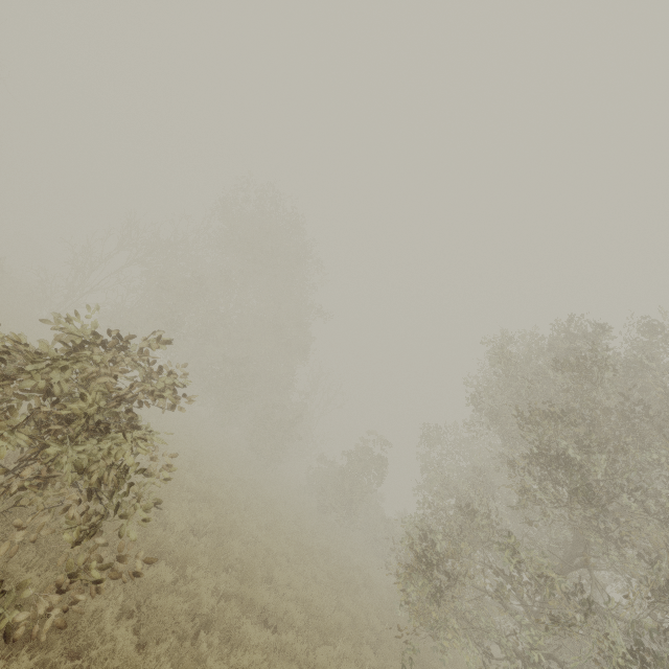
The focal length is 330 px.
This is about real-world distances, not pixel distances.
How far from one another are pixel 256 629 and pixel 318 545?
9.10 metres

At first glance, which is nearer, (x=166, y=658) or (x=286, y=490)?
(x=166, y=658)

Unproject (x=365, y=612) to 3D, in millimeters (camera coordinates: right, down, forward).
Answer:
(1004, 9036, 10891)

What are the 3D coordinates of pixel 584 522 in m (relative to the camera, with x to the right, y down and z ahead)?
(5.93, 4.45, 7.93)

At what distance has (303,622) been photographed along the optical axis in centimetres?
786

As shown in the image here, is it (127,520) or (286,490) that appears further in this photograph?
(286,490)

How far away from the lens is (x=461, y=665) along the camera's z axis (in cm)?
1138

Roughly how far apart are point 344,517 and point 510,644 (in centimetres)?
1445

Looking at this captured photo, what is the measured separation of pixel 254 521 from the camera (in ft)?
41.3

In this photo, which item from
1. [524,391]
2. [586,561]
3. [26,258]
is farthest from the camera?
[26,258]

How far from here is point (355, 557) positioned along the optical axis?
659 inches

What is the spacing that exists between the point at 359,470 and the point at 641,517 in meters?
15.7

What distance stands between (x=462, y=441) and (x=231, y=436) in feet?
64.5

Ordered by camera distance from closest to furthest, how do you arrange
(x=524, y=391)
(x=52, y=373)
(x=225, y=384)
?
(x=52, y=373) → (x=524, y=391) → (x=225, y=384)

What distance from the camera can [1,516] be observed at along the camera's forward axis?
4836 millimetres

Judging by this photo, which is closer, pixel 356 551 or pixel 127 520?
pixel 127 520

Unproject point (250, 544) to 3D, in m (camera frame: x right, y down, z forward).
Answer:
(-2.78, 6.92, 11.04)

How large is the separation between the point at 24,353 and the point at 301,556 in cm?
1077

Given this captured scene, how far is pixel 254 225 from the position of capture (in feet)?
89.5

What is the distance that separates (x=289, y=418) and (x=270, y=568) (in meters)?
14.9

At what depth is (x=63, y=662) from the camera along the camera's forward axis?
3.93m

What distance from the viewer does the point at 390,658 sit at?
9102mm

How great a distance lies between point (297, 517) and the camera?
16062mm
